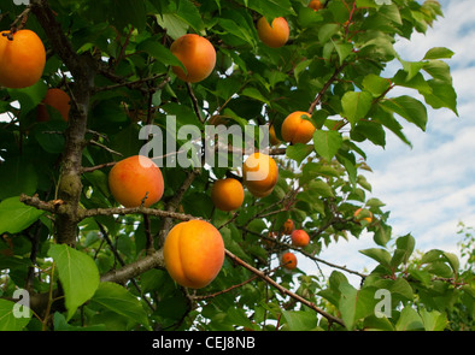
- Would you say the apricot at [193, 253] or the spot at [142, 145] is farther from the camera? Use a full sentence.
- Of the two, the apricot at [193, 253] and the spot at [142, 145], the farther is the spot at [142, 145].
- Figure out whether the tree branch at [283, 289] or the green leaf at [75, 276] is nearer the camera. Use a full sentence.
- When the green leaf at [75, 276] and the tree branch at [283, 289] are compared by distance to the camera, the closer is the green leaf.
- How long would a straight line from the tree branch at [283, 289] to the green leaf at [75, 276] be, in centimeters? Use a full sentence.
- Going straight from the tree branch at [283, 289] to the green leaf at [75, 276] covers 16.7 centimetres.
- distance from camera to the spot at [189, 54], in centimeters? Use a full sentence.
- From where the picture was taken, the spot at [189, 54] is about 56.0 centimetres away.
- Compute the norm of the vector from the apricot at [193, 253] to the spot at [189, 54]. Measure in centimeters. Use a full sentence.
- The spot at [189, 54] lies at a distance from the apricot at [193, 253] of about 19.0 centimetres.
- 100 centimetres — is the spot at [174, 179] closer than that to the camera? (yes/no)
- yes
